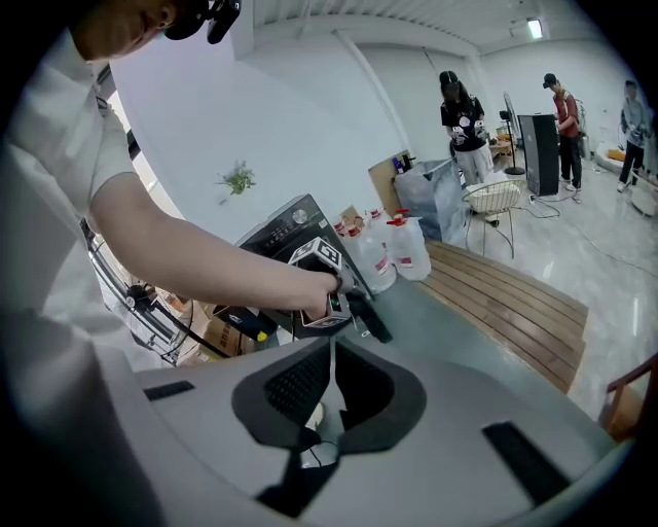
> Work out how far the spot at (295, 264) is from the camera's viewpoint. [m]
Approximately 0.284 metres
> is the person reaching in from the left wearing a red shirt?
no, it's white
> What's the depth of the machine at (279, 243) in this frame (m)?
Approximately 0.705 metres
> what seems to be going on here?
someone seems to be handling a black and white cube-shaped device with a gloved hand near a machine, while others stand around in the background.
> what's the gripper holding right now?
it doesn't seem to be holding anything; its dark jaws look empty.
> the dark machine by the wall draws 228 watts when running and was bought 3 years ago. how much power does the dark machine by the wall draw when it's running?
it draws 228 watts when running.
